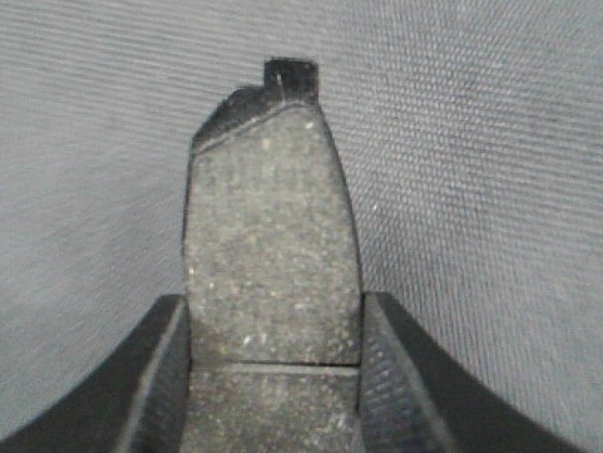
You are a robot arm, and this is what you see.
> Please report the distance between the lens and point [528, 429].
About 0.077 metres.
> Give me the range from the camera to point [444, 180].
About 0.193 metres.
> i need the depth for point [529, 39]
About 0.191 metres.
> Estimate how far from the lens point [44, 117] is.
About 0.217 metres.
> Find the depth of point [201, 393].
About 0.125 metres.
